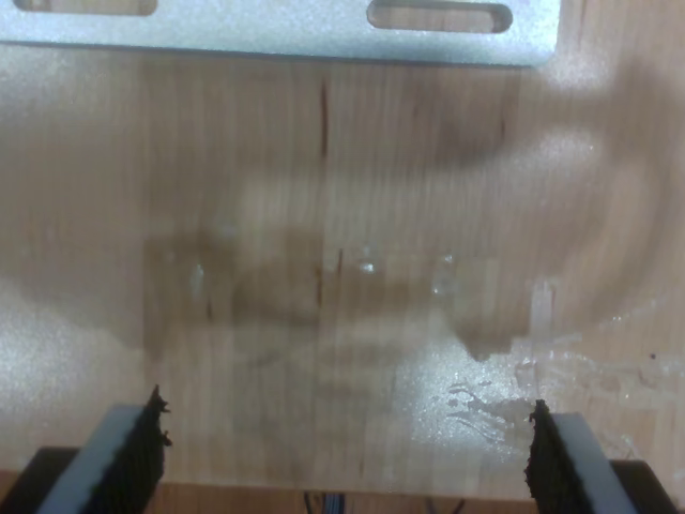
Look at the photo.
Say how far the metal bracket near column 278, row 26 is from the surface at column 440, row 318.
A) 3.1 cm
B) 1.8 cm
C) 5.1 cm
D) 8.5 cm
D) 8.5 cm

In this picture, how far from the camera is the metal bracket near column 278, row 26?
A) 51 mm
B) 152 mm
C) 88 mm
B) 152 mm

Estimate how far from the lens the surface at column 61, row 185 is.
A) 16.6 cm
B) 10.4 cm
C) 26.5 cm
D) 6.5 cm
A) 16.6 cm

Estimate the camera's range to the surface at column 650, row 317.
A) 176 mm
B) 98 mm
A) 176 mm

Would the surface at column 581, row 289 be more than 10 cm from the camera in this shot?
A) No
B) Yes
B) Yes

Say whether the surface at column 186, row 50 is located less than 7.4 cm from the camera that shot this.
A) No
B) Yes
A) No

